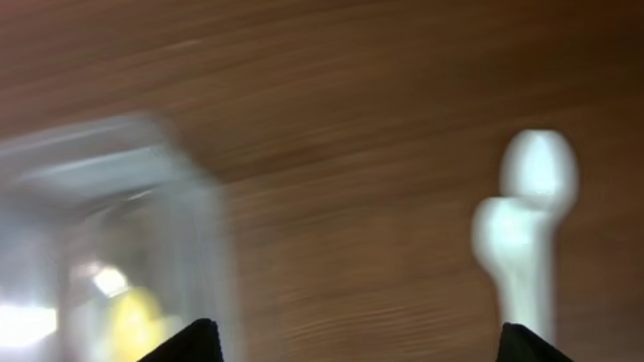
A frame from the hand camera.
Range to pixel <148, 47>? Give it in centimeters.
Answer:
37.4
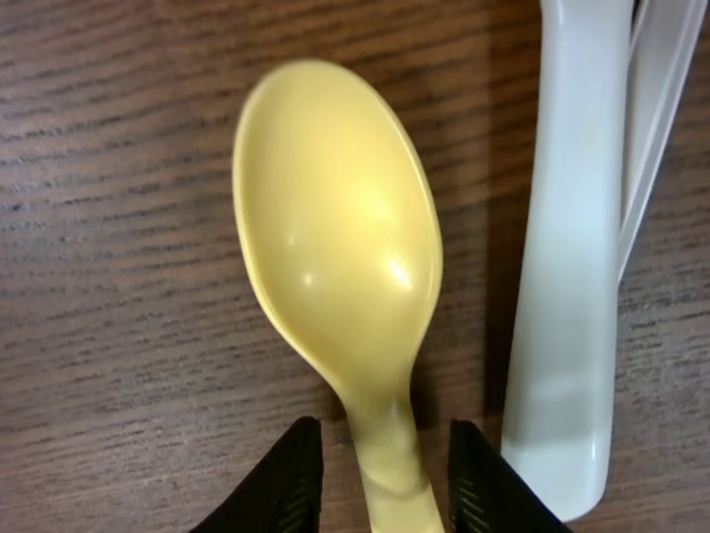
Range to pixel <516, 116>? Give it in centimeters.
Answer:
8.0
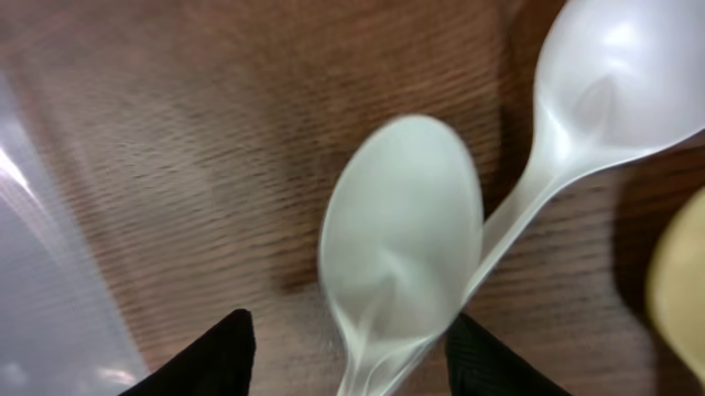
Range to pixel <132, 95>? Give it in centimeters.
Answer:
9.5
